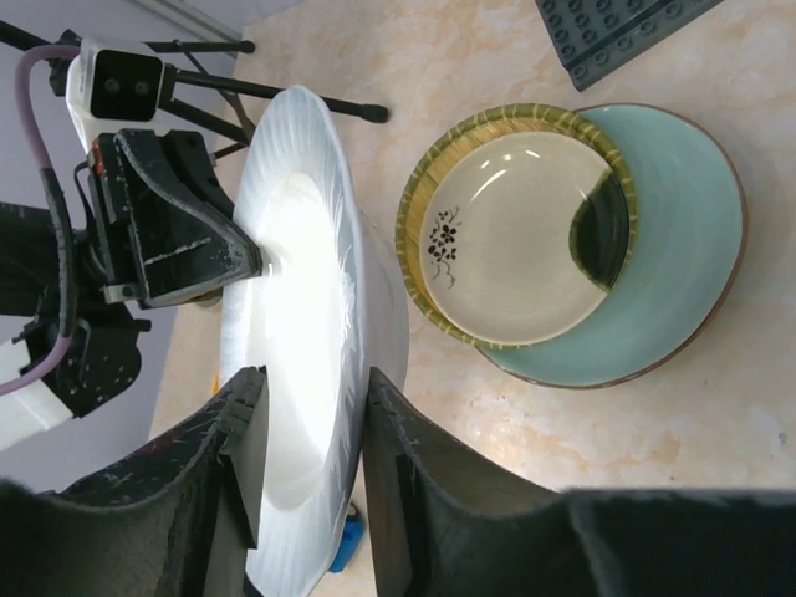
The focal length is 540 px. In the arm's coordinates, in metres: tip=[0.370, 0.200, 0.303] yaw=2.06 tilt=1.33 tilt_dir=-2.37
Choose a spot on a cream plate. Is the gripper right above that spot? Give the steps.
Cream plate: pixel (515, 289)
Spot straight below the gripper: (651, 437)
Gap right in the picture ~ -0.063 m
Gap up in the picture ~ 0.108 m
Picture right, in the arm's axes = (cos(yaw), sin(yaw)) = (cos(2.06), sin(2.06)) = (-0.470, 0.883)
Picture up, in the arm's axes = (-sin(yaw), cos(yaw)) = (-0.883, -0.470)
Move = gap right * picture right + gap up * picture up = -0.063 * (-0.470, 0.883) + 0.108 * (-0.883, -0.470) = (-0.066, -0.106) m
New position = tip + move = (0.370, 0.200) + (-0.066, -0.106) = (0.304, 0.094) m
Distance to move = sqrt((-0.066)**2 + (-0.106)**2) = 0.125 m
Lined up (within 0.02 m)? 0.125 >= 0.02, so no
